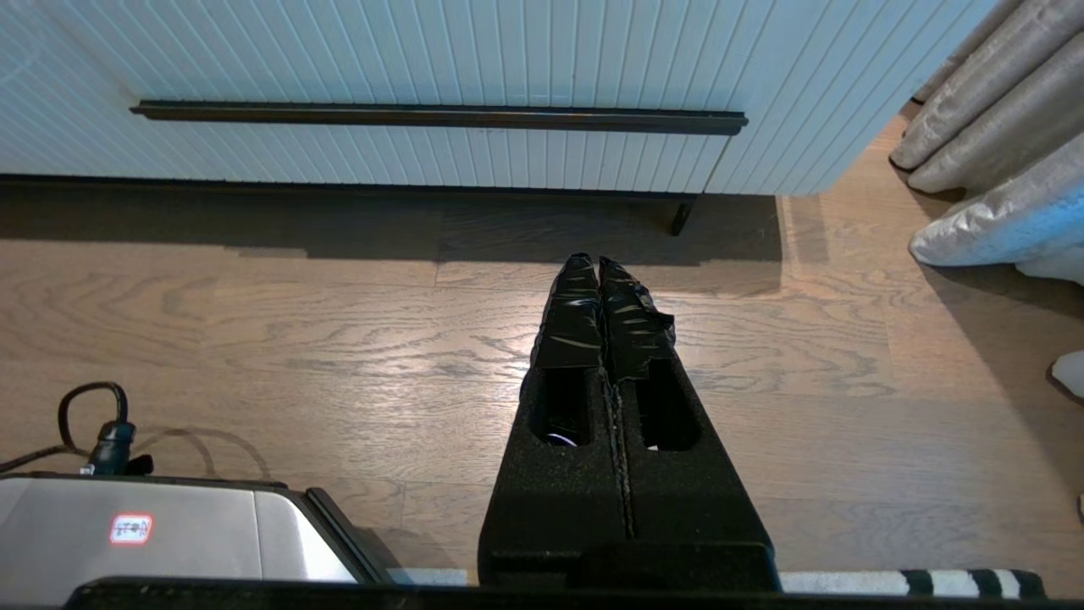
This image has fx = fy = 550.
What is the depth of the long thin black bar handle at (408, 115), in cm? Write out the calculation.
Physical size ~ 59.1 cm
Edges: (130, 108), (746, 124)
Size in pixels = sqrt((746 - 130)**2 + (124 - 108)**2) = 616 px
Distance from the camera = focal length * physical size / size in pixels = 550 * 59.1 / 616 = 52.8 cm
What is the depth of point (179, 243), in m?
0.769
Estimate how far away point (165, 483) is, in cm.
43.9
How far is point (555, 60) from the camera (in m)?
0.464
